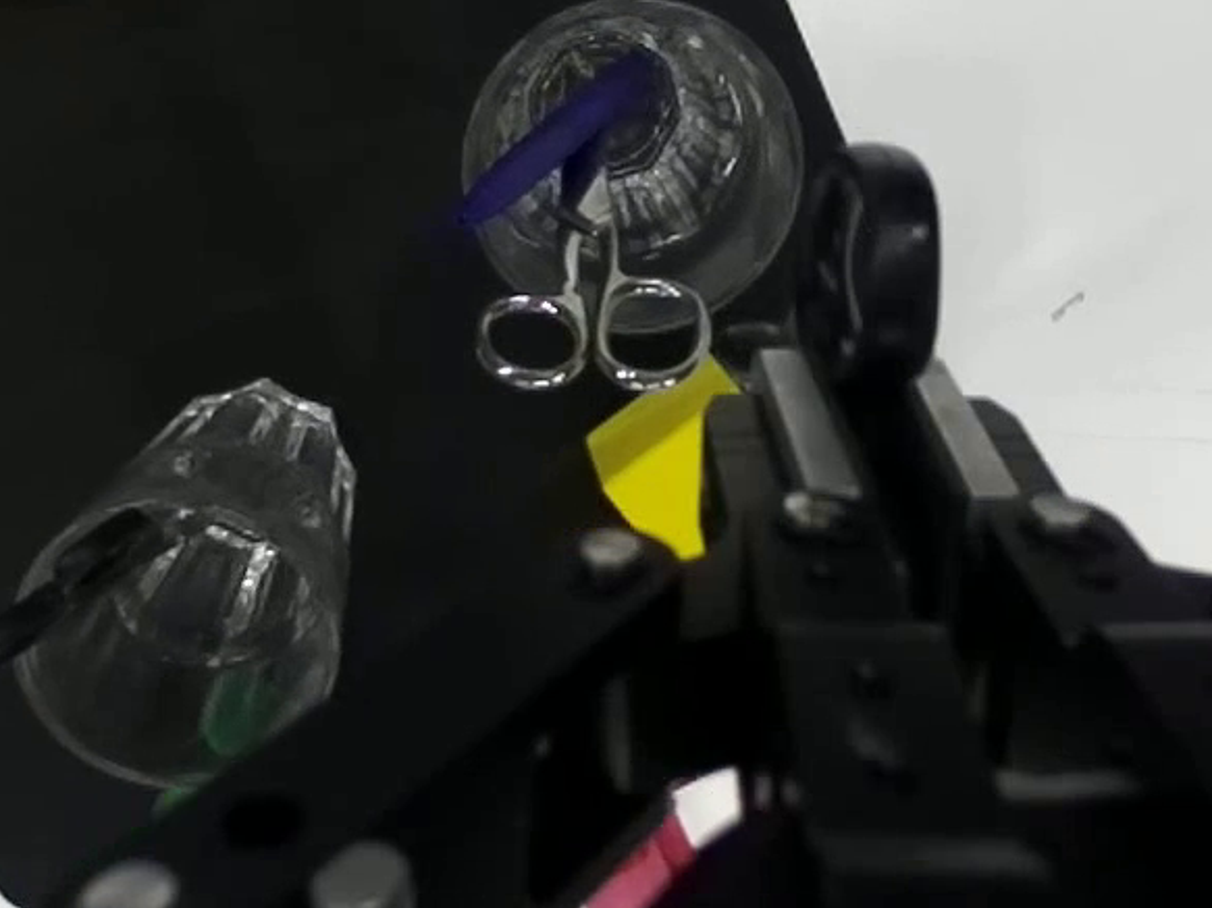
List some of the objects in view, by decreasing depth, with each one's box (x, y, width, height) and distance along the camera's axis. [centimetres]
clear glass cup: [15, 380, 340, 405]; 42.2 cm
yellow cube: [586, 357, 154, 202]; 41.3 cm

